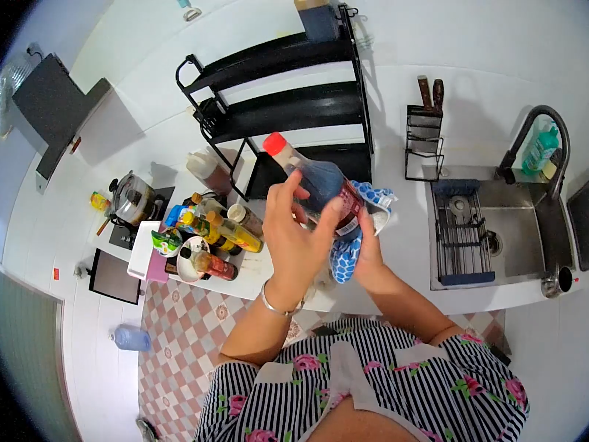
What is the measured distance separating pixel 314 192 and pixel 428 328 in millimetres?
324

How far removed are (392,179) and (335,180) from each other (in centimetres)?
53.3

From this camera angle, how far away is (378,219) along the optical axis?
1.145 ft

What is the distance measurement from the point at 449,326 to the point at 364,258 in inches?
8.99

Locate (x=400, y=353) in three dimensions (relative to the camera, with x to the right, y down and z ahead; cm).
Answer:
(14.4, 19.0, 25.3)

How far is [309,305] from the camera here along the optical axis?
2.149 ft

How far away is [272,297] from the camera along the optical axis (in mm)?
283

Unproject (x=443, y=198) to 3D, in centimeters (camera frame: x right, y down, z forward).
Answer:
(53.1, -7.6, 68.4)

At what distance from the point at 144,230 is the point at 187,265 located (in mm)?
334

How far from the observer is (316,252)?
0.255m

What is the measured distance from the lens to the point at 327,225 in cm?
25.1

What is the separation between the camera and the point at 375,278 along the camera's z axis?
1.200ft

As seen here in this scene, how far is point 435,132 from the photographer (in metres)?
0.606

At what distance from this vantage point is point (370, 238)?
0.350 meters

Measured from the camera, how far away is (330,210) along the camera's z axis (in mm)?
251

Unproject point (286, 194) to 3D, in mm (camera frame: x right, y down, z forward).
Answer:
(-9, -31, 267)
